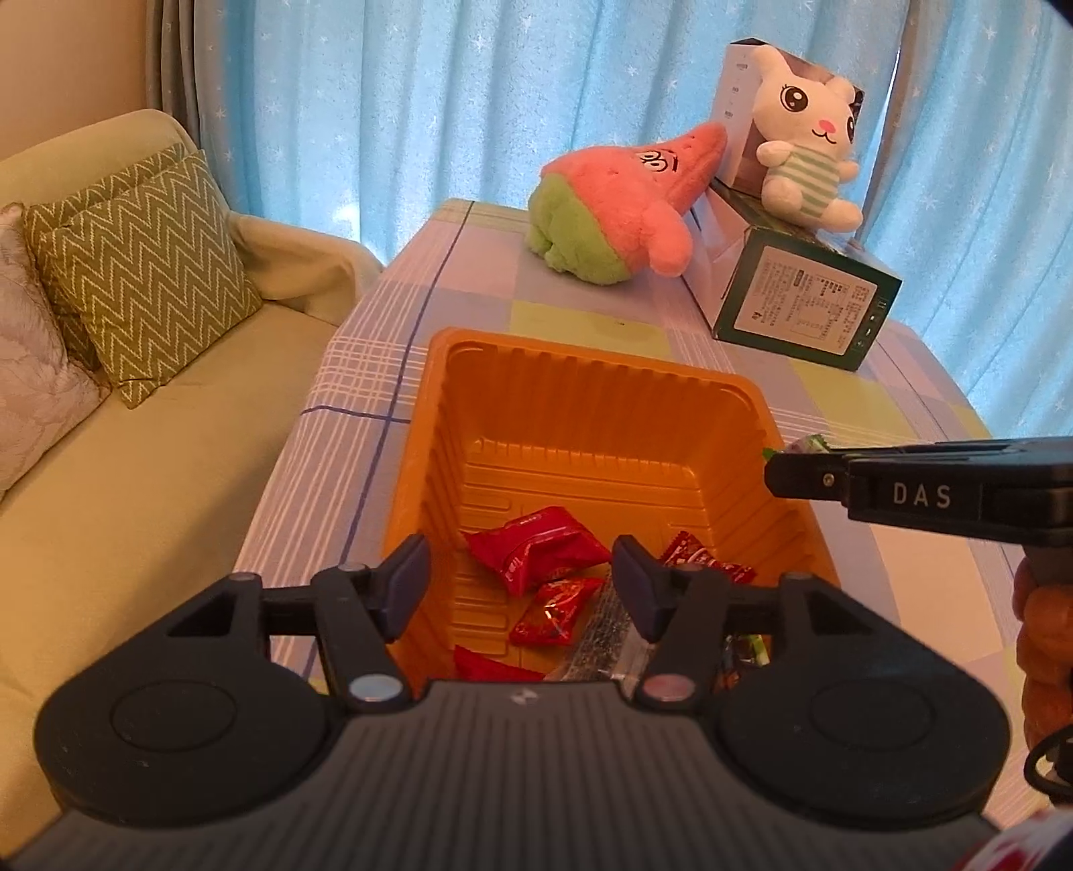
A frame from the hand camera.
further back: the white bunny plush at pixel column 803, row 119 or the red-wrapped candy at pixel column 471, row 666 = white bunny plush
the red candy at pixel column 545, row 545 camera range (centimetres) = 24
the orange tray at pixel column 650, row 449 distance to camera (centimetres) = 33
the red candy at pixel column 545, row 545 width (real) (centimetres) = 3
